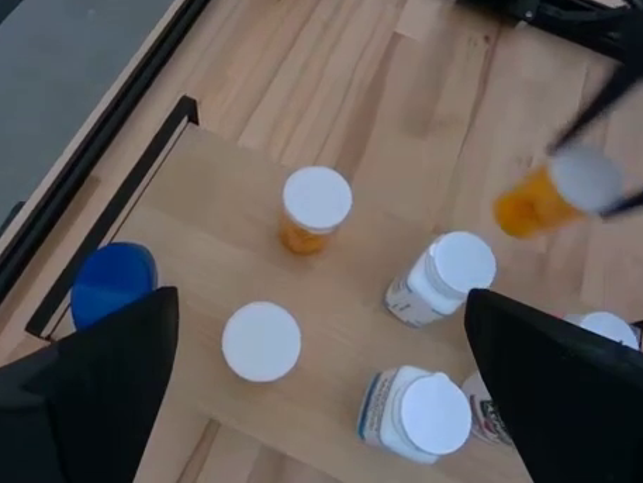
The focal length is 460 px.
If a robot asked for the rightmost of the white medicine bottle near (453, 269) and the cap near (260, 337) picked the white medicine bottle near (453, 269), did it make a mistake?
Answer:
No
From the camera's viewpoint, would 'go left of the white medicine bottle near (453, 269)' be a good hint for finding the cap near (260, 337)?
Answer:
Yes
